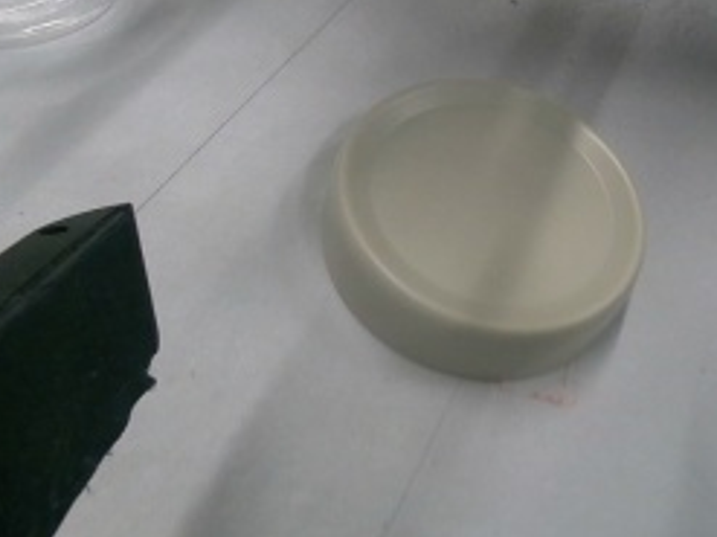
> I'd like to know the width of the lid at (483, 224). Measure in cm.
8.1 cm
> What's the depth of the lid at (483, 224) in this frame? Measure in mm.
155 mm
